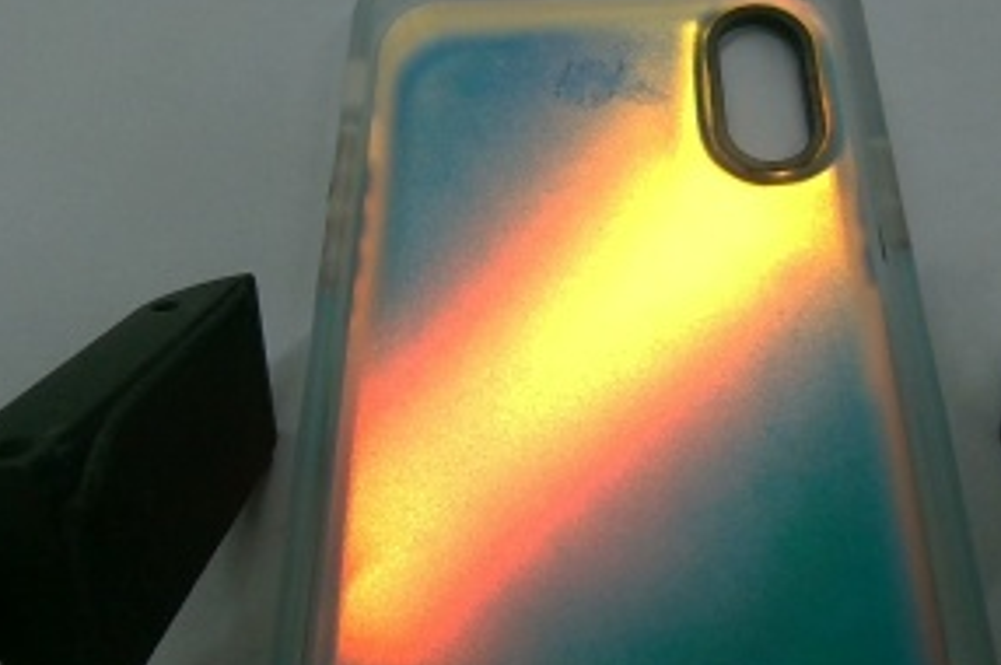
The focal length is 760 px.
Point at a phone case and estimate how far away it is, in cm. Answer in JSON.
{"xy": [631, 519], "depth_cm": 9.2}
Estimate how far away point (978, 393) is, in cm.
9.7
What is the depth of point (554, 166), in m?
0.11
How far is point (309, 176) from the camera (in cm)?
11.3
